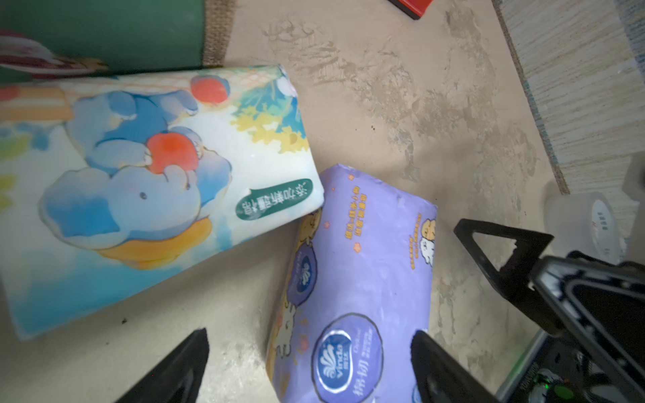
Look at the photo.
<question>Less than 30 centimetres between the lens and pixel (x=414, y=257)? Answer yes or no.</question>
<answer>yes</answer>
<question>Which object lies further away from the lens, pixel (x=234, y=112) or pixel (x=428, y=19)?</question>
<answer>pixel (x=428, y=19)</answer>
<question>Which of pixel (x=334, y=133) and pixel (x=262, y=258) is at the greater distance from the camera?</question>
<answer>pixel (x=334, y=133)</answer>
<question>From the camera's point of view, is pixel (x=174, y=319) more than 40 centimetres away? Answer yes or no.</question>
<answer>no</answer>
<question>What's the distance from my viewpoint to pixel (x=454, y=292)? (in cm) Round it.</question>
<answer>25 centimetres</answer>
<question>How far are pixel (x=334, y=133) and pixel (x=234, y=112) from each other? (in cm) Round it.</question>
<answer>11 centimetres</answer>
